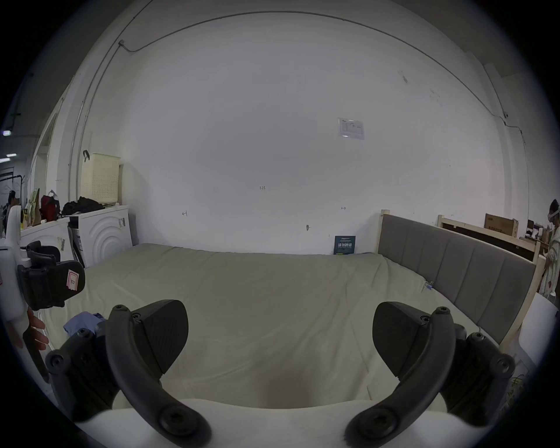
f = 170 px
1. The spot at (395, 254) or the spot at (404, 156): which one is nearer the camera?
the spot at (395, 254)
2. I want to know how far the spot at (299, 223) is from the camera. (in cm)
123.8 cm
3. Is the spot at (264, 106) out past 200 cm from the camera? Write 1 for yes and 0 for no.
0
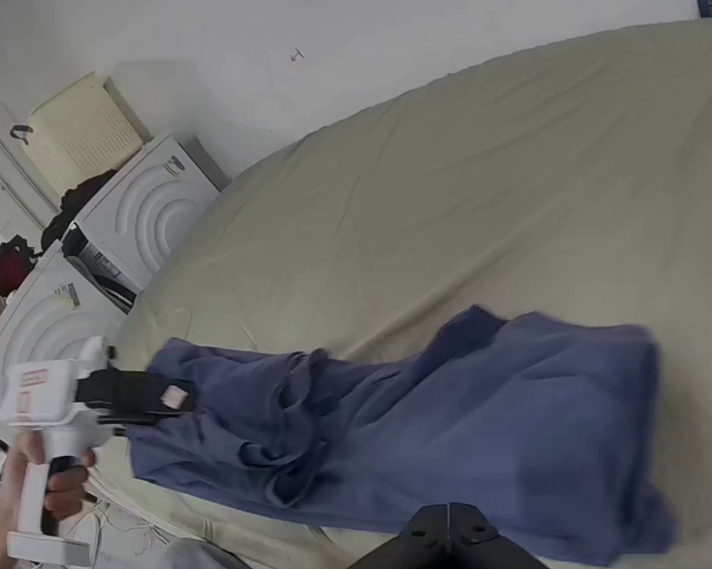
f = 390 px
4. The spot at (649, 240) or the spot at (696, 259): which one is nearer the camera?
the spot at (696, 259)
5. I want to know how far the spot at (668, 75) is from the camera. (in cm)
42.5 cm
6. Is the spot at (648, 207) out past 50 cm from the camera? Write 1 for yes and 0 for no.
0
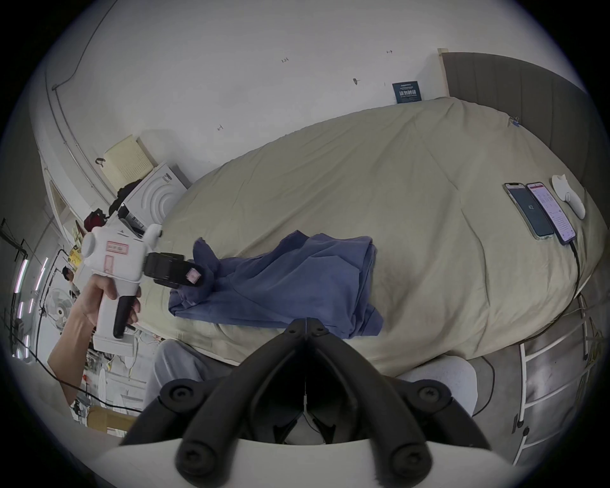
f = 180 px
7. The spot at (151, 217) or the spot at (242, 166): which one is nearer the camera?
the spot at (242, 166)
8. I want to know how far the spot at (401, 187) is from the camera. (in cm)
32.3 cm
9. Is the spot at (378, 358) out past 9.1 cm from the camera? Write 1 for yes and 0 for no.
1
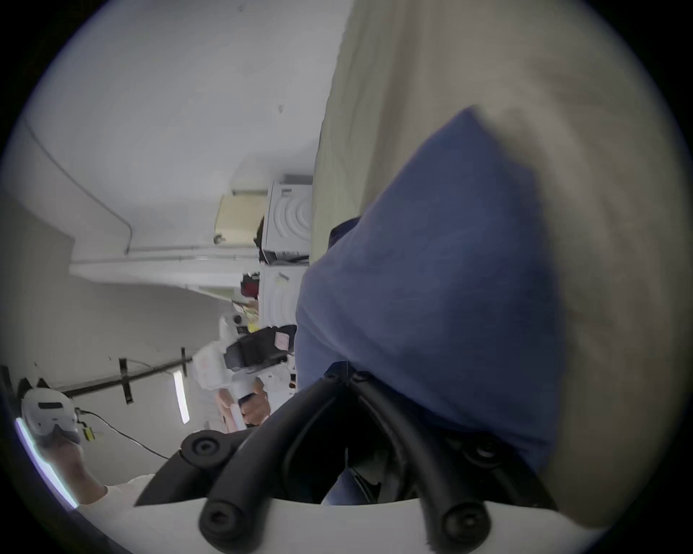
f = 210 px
10. The spot at (318, 130) or the spot at (211, 347): which one is nearer the camera?
the spot at (211, 347)
11. I want to know how far the spot at (273, 118) is from the camera. (in cm)
97.3 cm
12. Is the spot at (433, 368) out past 11 cm from the camera? Write 1 for yes and 0 for no.
0
